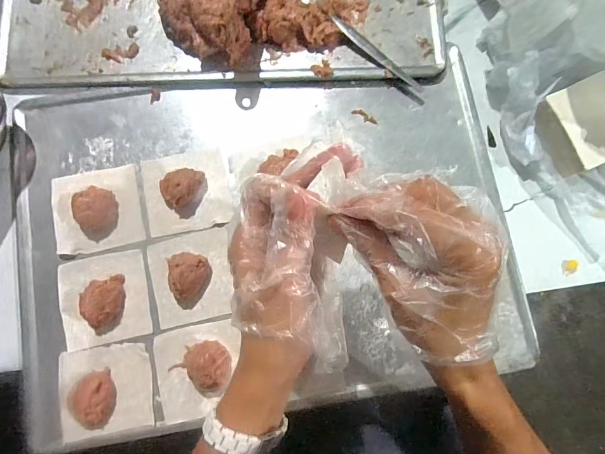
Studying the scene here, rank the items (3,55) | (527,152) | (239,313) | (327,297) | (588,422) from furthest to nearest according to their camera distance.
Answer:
(588,422), (3,55), (527,152), (327,297), (239,313)

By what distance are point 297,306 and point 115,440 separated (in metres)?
0.243

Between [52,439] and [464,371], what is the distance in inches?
13.27

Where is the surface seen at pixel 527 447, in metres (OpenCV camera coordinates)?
(0.141, 0.139, 0.220)

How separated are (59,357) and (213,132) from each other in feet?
0.817

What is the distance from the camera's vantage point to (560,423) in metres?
0.971

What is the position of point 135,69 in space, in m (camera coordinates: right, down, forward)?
(-0.166, -0.156, 0.378)

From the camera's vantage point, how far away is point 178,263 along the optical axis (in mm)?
326

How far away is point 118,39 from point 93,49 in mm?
26

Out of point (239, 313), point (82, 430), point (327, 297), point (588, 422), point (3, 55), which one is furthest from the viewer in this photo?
point (588, 422)

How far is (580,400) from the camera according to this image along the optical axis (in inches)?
38.34

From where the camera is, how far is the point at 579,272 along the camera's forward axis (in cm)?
34.1

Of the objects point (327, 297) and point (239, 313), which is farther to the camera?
point (327, 297)

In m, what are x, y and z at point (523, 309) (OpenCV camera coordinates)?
(0.204, 0.077, 0.329)

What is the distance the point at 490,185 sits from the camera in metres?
0.354

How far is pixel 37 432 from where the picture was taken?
0.312m

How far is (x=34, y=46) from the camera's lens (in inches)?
15.10

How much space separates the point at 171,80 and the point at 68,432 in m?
0.336

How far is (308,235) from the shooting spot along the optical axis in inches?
8.03

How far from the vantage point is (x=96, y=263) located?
346mm

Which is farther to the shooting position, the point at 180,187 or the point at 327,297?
the point at 180,187

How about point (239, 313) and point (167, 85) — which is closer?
point (239, 313)

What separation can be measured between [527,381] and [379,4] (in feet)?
3.517
